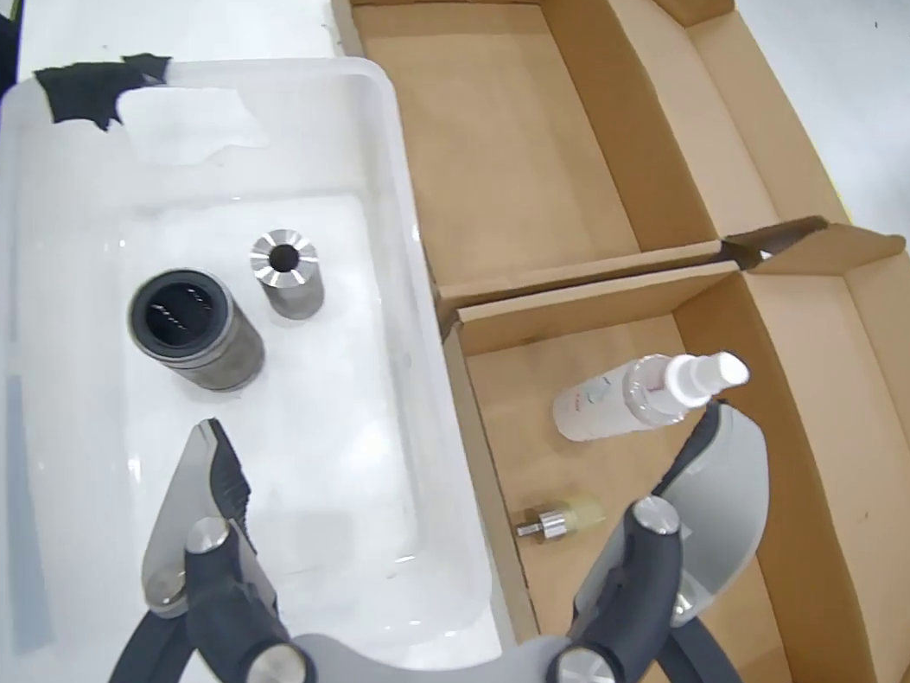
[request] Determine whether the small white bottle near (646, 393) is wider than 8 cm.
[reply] no
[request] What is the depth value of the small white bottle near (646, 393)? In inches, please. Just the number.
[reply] 8.2
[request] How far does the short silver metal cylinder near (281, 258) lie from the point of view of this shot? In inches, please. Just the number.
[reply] 9.7
